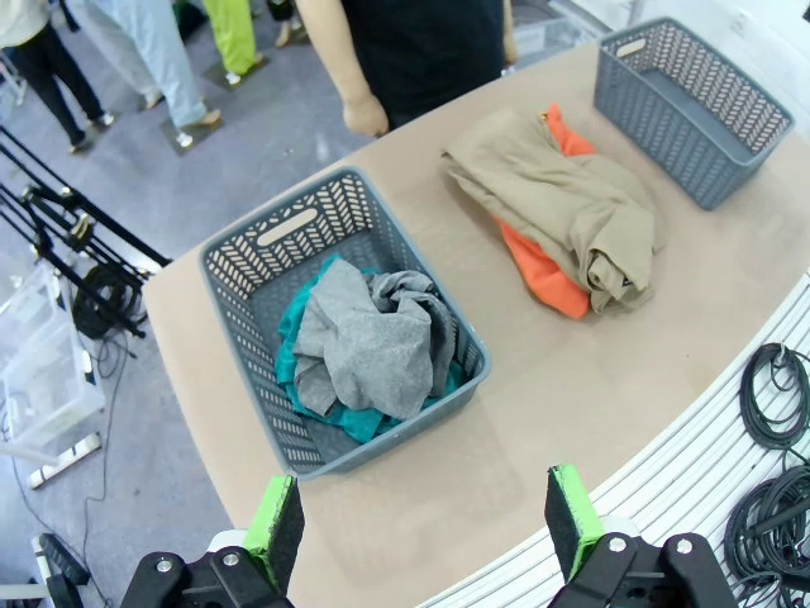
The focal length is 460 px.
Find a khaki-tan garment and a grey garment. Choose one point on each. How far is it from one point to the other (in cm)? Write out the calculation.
Khaki-tan garment: pixel (586, 209), depth ≈ 50.5 cm
Grey garment: pixel (361, 354), depth ≈ 43.4 cm
Difference in the image plane ≈ 30.5 cm
Depth difference = 50.5 - 43.4 = 7.1 cm
Straight-line distance = sqrt(difference in the image plane^2 + depth difference^2) = sqrt(30.5^2 + 7.1^2) = 31.3 cm
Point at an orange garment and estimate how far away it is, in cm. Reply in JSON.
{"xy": [547, 281], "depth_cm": 55.0}
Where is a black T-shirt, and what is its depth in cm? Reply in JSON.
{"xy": [425, 51], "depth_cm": 71.4}
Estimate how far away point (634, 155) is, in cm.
63.9
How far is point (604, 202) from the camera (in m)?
0.524
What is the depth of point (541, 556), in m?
0.580
